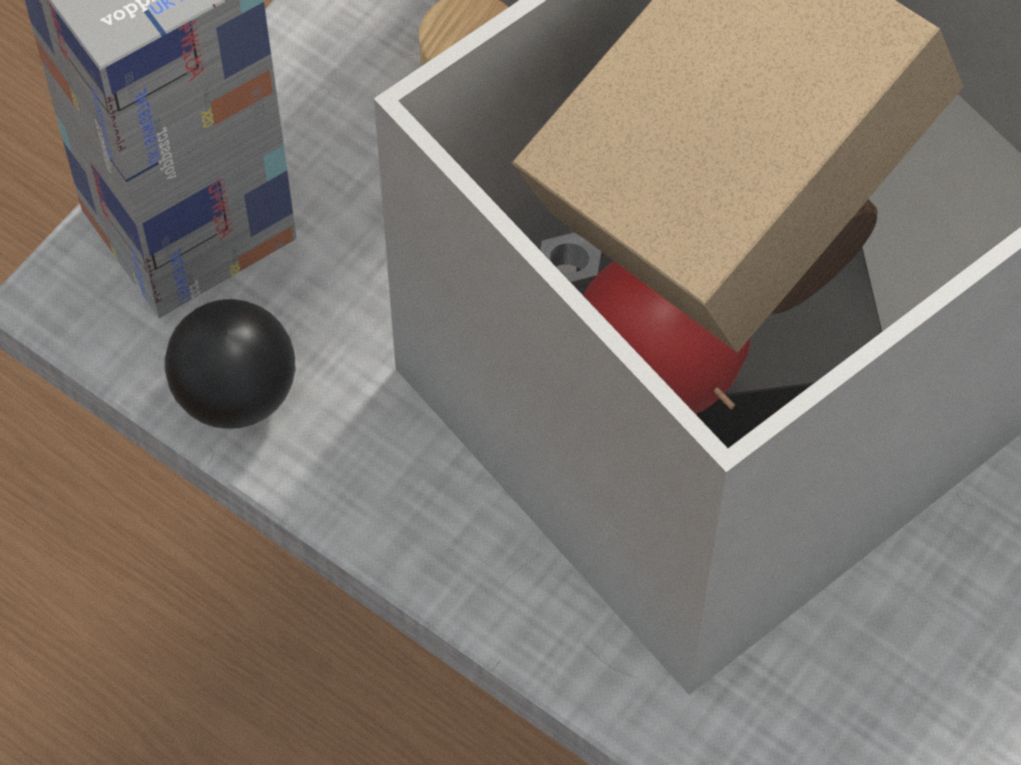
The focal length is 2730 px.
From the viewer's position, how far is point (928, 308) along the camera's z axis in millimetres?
983

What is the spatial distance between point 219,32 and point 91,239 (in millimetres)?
199

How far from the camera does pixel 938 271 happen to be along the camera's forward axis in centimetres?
123.9

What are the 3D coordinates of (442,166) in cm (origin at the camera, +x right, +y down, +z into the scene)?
(-2.5, -8.0, 101.0)

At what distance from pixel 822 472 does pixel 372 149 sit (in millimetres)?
331

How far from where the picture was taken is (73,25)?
1.061m

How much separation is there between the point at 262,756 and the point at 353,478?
77.6 cm

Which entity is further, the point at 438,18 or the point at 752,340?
the point at 438,18

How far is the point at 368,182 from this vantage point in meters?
1.264

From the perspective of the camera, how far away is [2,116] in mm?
2176

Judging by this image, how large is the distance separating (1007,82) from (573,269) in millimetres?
215

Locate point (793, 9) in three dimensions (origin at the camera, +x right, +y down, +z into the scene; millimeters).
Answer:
(106, -140, 1021)

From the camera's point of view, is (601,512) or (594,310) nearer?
(594,310)

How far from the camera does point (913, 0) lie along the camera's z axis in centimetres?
126.5

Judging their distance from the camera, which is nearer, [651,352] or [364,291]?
[651,352]

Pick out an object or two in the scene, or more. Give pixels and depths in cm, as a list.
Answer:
- ball [230,364]: 116.0 cm

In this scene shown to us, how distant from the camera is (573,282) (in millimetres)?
1148

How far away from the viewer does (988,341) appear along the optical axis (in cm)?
105.7
